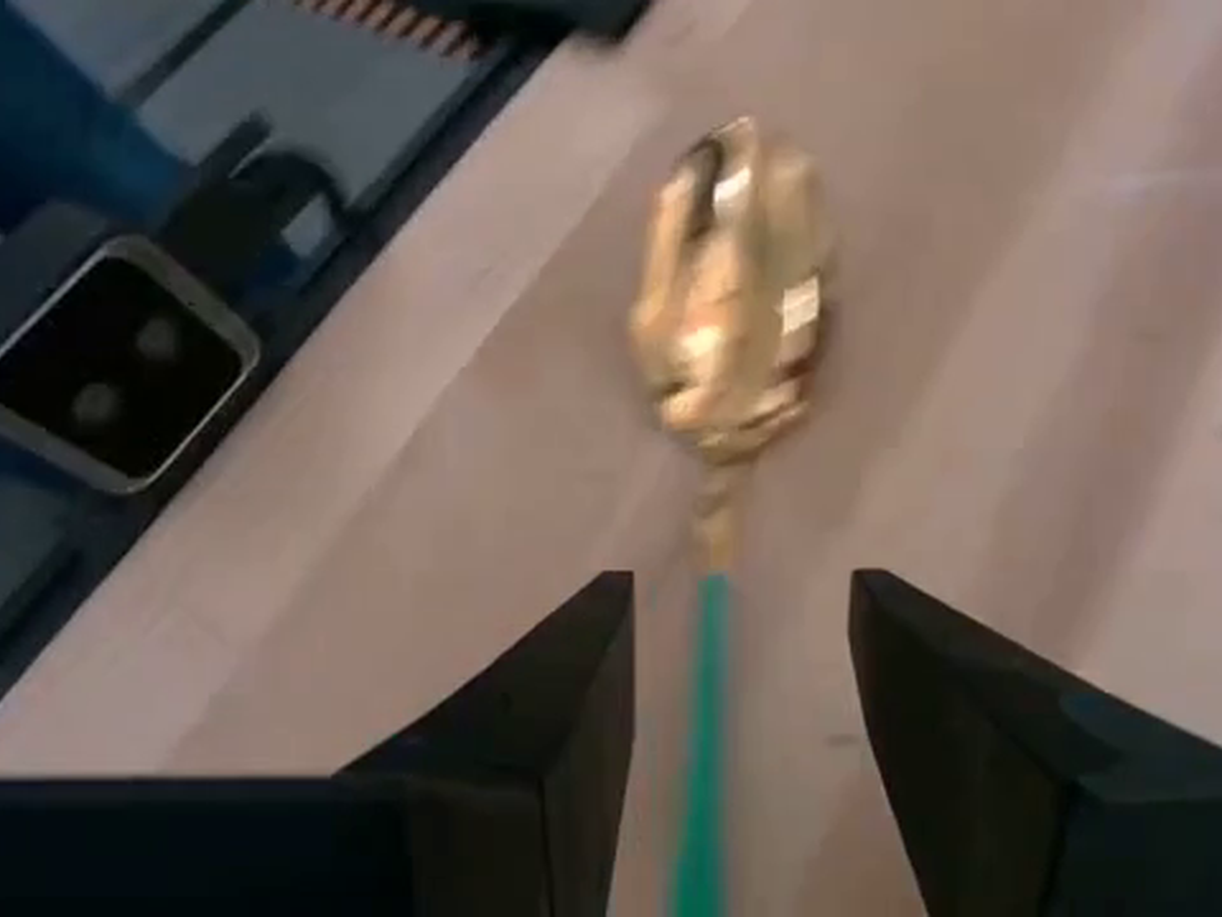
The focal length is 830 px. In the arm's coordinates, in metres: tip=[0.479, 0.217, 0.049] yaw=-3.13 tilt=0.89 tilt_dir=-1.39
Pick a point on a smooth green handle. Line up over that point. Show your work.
Smooth green handle: at (698, 877)
Spot straight below the gripper: (769, 686)
Offset right in the picture ≈ -0.013 m
Offset up in the picture ≈ -0.031 m
Picture right, in the arm's axes = (cos(yaw), sin(yaw)) = (cos(-3.13), sin(-3.13)) = (-1.000, -0.012)
Picture up, in the arm's axes = (-sin(yaw), cos(yaw)) = (0.012, -1.000)
Move = offset right × picture right + offset up × picture up = -0.013 × (-1.000, -0.012) + (-0.031) × (0.012, -1.000) = (0.013, 0.031) m
New position = tip + move = (0.479, 0.217) + (0.013, 0.031) = (0.492, 0.248) m
Distance to move = √(0.013² + 0.031²) = 0.034 m
Lined up to begin with (within 0.02 m)? 0.034 ≥ 0.02, so no
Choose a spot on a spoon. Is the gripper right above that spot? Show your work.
Spoon: at (726, 317)
Spot straight below the gripper: (769, 686)
Offset right in the picture ≈ -0.002 m
Offset up in the picture ≈ 0.067 m
Picture right, in the arm's axes = (cos(yaw), sin(yaw)) = (cos(-3.13), sin(-3.13)) = (-1.000, -0.012)
Picture up, in the arm's axes = (-sin(yaw), cos(yaw)) = (0.012, -1.000)
Move = offset right × picture right + offset up × picture up = -0.002 × (-1.000, -0.012) + 0.067 × (0.012, -1.000) = (0.003, -0.067) m
New position = tip + move = (0.479, 0.217) + (0.003, -0.067) = (0.482, 0.150) m
Distance to move = √(0.003² + (-0.067)²) = 0.067 m
Lined up (within 0.02 m)? 0.067 ≥ 0.02, so no
